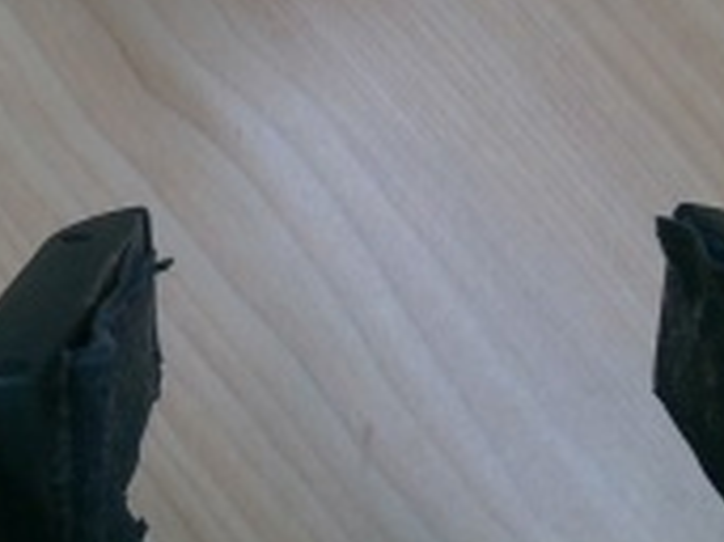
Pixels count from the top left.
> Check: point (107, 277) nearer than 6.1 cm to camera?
No.
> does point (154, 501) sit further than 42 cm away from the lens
No.
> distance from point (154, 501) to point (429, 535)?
5.7 cm.
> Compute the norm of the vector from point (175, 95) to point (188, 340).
6.0 cm.
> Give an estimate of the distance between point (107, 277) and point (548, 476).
14.4 cm.
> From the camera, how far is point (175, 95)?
21.7 cm.
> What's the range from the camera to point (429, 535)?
19.6 cm.
